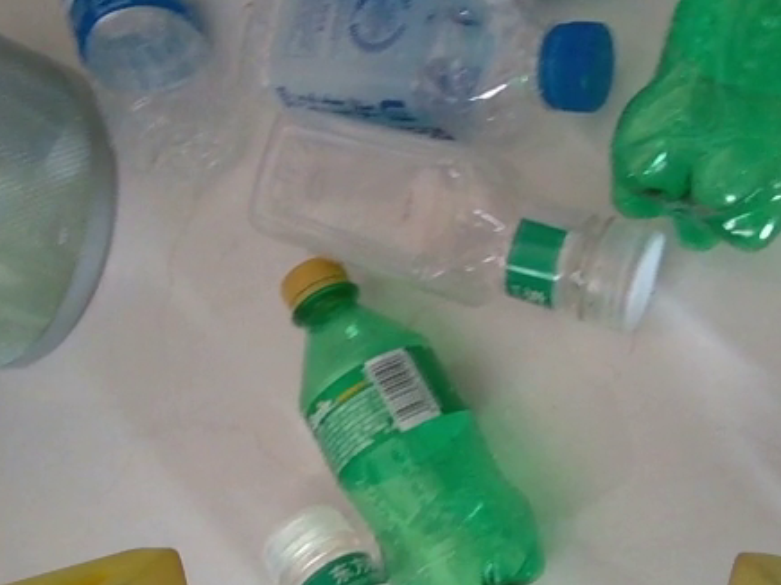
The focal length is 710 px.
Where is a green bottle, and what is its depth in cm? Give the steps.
Position in the image: (401, 440)
Opposite edges: (333, 469), (462, 402)
Size in pixels = √((462 − 333)² + (469 − 402)²) = 145 px
True size ≈ 5.6 cm
Depth = focal length × true size ÷ size in pixels = 710 × 5.6 ÷ 145 = 27.4 cm
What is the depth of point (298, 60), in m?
0.30
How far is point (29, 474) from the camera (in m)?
0.46
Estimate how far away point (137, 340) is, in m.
0.42
